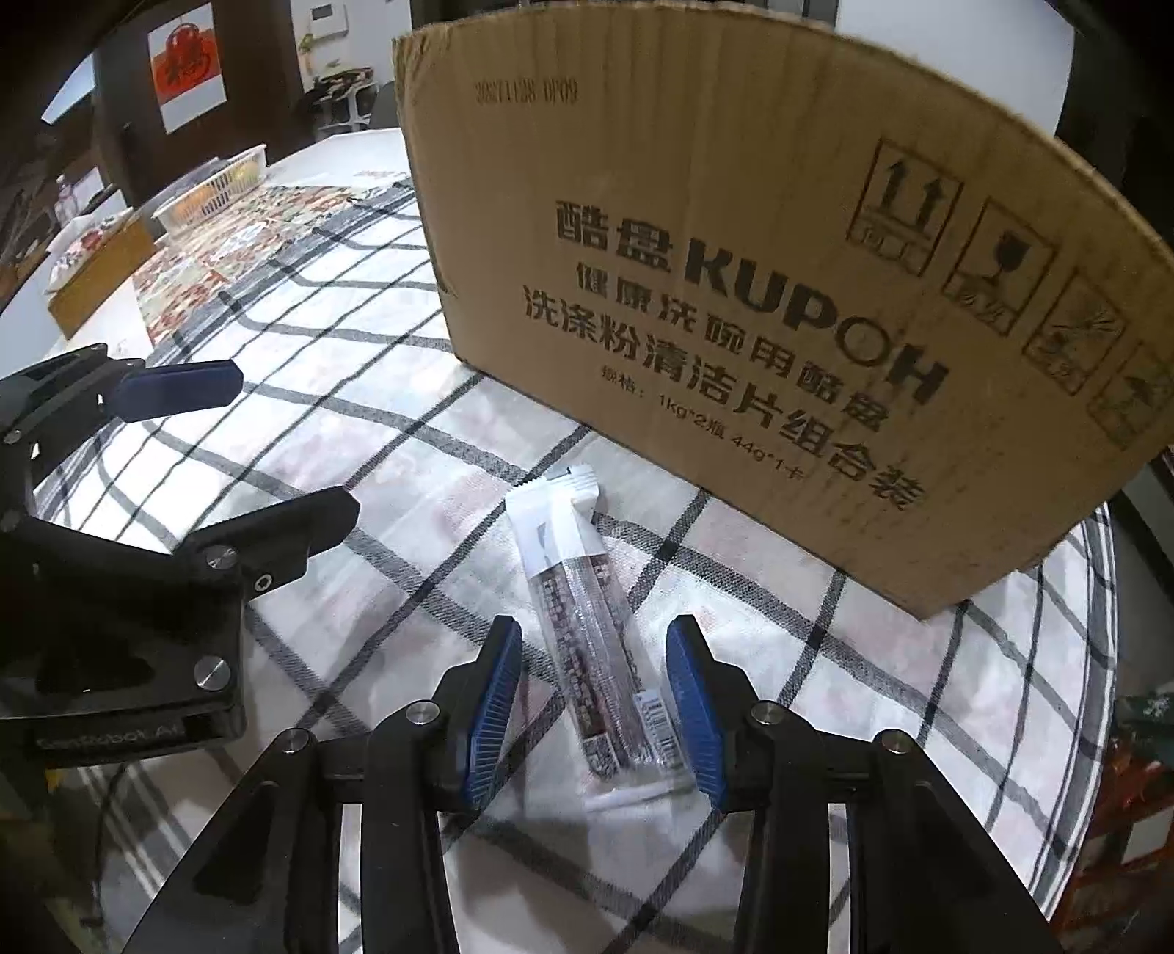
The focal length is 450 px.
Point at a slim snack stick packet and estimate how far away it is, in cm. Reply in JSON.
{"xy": [588, 632], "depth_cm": 12.6}
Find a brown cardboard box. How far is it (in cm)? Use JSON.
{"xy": [734, 279], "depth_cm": 9.0}
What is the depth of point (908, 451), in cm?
9.3
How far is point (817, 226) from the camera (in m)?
0.068
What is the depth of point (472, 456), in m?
0.173
